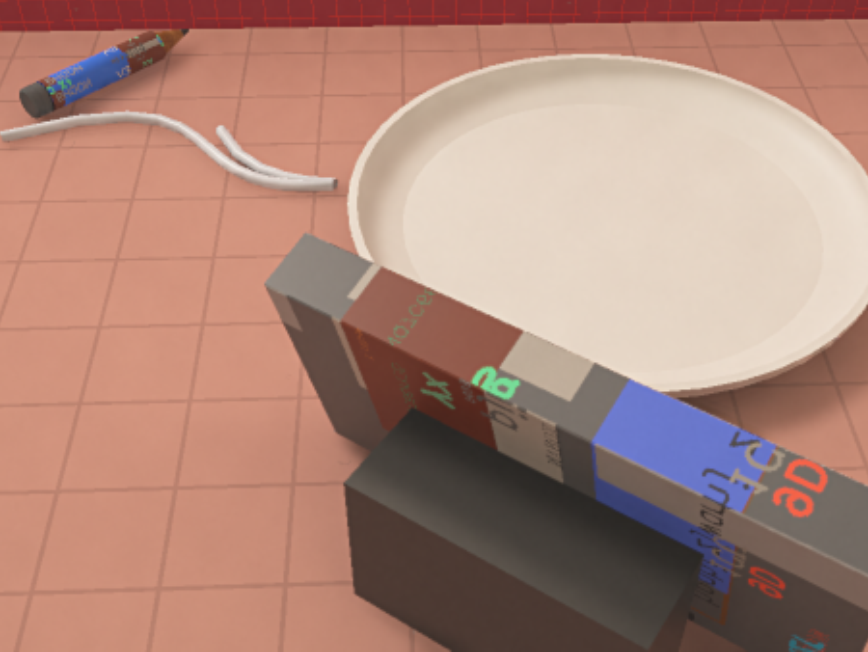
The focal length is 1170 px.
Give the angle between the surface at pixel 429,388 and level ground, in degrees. 75 deg
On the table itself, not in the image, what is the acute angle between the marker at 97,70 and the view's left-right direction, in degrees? 46 deg
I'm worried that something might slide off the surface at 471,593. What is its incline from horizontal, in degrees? 90 deg
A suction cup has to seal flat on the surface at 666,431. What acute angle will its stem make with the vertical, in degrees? 15 deg
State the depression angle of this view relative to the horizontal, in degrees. 44 deg
